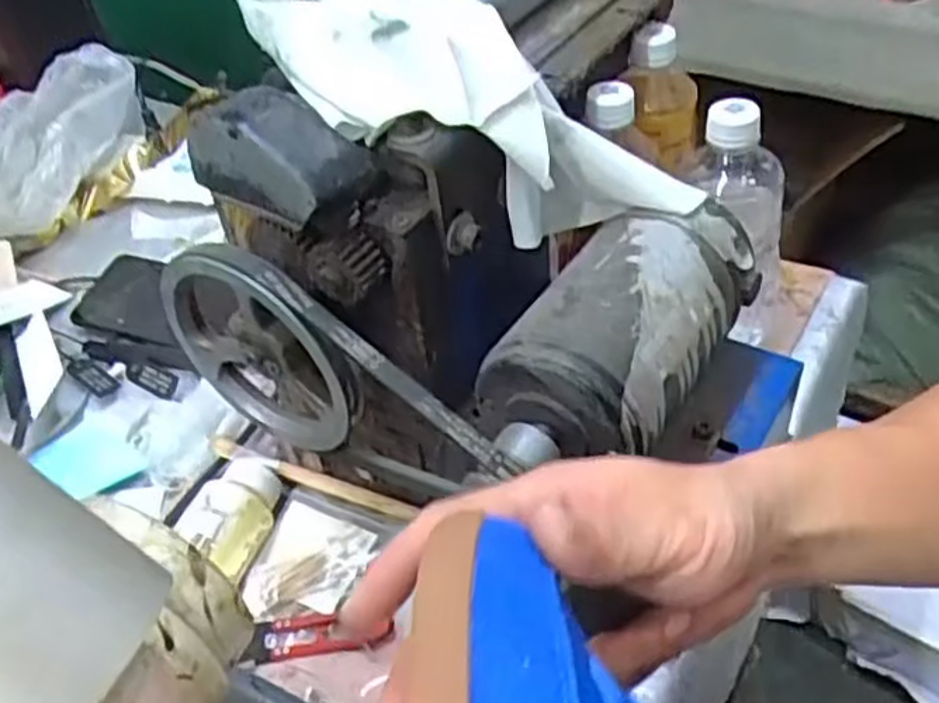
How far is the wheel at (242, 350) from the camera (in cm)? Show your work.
Edges: (191, 247), (328, 452)
Real size: about 12.2 cm
Size in pixels = sqrt((328 - 191)^2 + (452 - 247)^2) = 247 px
Focal length: about 890 px
Distance = focal length * real size / size in pixels = 890 * 12.2 / 247 = 44.0 cm
